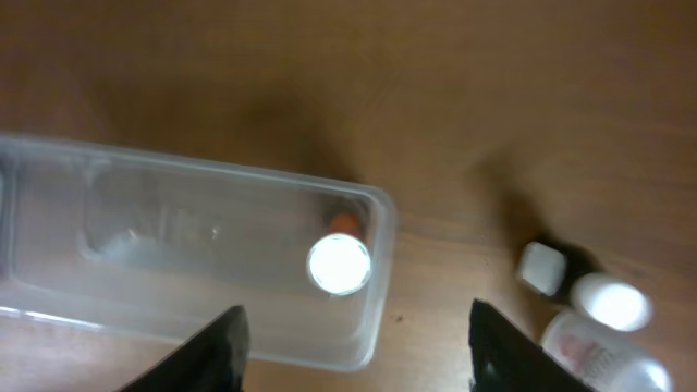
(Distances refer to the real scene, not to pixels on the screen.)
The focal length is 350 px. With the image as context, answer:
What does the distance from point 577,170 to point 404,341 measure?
23.1 cm

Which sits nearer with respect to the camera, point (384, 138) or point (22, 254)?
point (384, 138)

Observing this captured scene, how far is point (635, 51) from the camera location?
0.317 metres

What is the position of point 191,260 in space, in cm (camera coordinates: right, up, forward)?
(-15.5, -6.6, 35.5)

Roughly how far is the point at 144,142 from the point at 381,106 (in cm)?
23.7

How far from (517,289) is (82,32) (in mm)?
495

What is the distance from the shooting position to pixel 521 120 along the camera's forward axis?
32.7 cm

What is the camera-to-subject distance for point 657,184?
32.4 cm

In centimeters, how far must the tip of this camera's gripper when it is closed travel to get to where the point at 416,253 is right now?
25.7

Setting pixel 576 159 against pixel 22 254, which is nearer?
pixel 576 159

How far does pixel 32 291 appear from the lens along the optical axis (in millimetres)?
368

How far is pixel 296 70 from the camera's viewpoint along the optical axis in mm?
336

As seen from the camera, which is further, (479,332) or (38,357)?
(38,357)

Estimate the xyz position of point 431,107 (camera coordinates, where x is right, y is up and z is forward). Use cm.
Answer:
(8.1, 8.2, 33.1)

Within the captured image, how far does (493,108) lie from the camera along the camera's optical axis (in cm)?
32.8

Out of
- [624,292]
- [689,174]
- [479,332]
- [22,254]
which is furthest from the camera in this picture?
[22,254]

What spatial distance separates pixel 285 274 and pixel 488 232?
0.657 ft

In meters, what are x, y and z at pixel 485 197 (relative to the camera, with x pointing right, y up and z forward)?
(0.132, -0.003, 0.334)

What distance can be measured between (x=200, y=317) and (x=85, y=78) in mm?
266

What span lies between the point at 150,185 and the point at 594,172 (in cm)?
42.7

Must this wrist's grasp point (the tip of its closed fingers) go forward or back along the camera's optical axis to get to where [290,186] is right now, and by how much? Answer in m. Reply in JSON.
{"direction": "forward", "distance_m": 0.249}

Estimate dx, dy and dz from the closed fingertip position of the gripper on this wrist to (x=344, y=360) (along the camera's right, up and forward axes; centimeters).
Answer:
(0.0, -13.2, 25.8)

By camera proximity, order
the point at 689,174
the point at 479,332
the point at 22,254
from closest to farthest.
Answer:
the point at 479,332
the point at 689,174
the point at 22,254

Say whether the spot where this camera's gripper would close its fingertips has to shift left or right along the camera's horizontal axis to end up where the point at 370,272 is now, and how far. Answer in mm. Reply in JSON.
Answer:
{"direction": "right", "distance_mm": 25}

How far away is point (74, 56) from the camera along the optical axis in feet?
1.144

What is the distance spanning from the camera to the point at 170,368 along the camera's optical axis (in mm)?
62

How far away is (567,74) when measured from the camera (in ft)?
1.056
